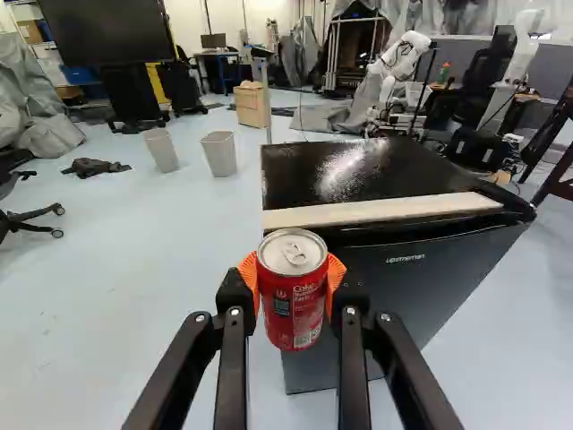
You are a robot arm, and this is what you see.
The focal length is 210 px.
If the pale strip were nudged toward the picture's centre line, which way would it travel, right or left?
left
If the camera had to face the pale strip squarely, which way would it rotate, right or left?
right
